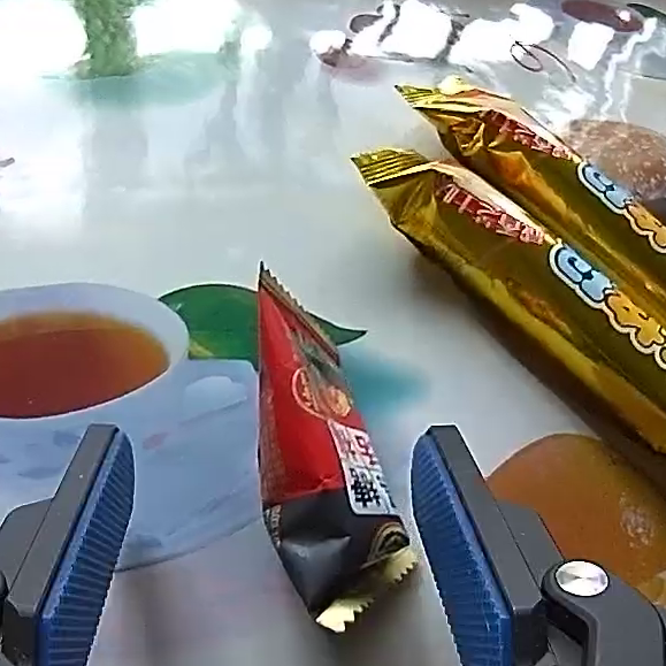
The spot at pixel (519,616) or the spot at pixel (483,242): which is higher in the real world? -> It's the spot at pixel (519,616).
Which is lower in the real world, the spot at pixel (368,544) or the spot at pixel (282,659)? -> It's the spot at pixel (282,659).
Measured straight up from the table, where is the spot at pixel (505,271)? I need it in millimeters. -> It's 16 mm up.
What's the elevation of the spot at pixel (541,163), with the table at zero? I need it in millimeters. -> Its height is 21 mm.
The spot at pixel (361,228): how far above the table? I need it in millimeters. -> It's 0 mm up.
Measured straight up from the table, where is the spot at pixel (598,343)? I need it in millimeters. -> It's 18 mm up.
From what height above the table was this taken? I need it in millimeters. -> The camera is at 135 mm.
